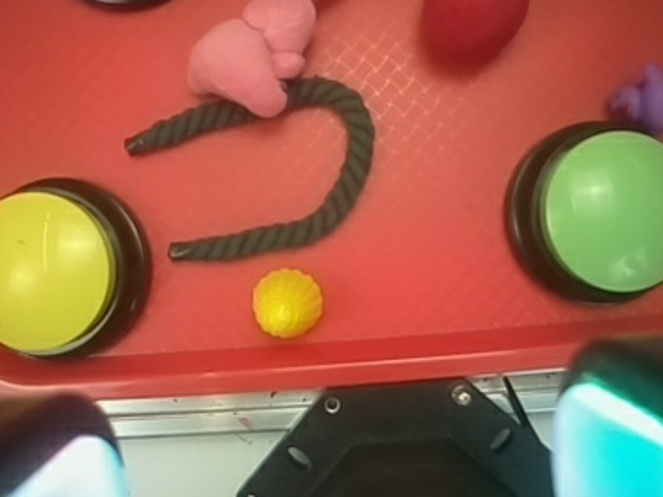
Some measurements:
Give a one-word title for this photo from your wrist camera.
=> Tabletop
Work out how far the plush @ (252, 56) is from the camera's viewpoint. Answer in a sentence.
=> In this image, the depth of the plush @ (252, 56) is roughly 252 millimeters.
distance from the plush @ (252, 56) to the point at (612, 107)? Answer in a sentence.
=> The distance of the plush @ (252, 56) from the point at (612, 107) is about 176 millimeters.
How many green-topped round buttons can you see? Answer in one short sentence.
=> I can see one green-topped round button.
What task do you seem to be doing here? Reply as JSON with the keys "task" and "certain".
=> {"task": "handling small objects on a red surface", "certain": false}
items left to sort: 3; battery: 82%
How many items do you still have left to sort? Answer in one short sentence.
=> I have 3 items left to sort.
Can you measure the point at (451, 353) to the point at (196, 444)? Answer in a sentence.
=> The 3D distance between the point at (451, 353) and the point at (196, 444) comes to 132 millimeters.
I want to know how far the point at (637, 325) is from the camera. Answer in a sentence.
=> The point at (637, 325) is at a depth of 282 millimeters.
